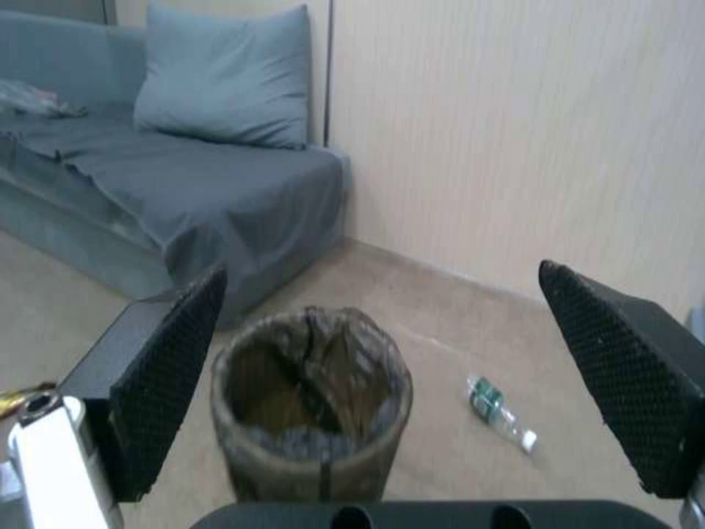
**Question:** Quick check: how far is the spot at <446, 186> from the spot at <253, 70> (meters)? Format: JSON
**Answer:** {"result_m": 0.84}

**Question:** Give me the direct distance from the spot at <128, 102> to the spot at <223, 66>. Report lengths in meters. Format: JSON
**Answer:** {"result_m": 0.76}

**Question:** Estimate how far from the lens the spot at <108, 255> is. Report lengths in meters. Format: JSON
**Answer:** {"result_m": 1.08}

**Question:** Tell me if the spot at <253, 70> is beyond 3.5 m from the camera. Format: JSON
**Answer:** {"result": false}

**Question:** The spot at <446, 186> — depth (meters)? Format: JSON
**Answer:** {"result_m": 1.38}

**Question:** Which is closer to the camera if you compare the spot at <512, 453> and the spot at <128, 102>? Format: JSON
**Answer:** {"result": "spot at <512, 453>"}

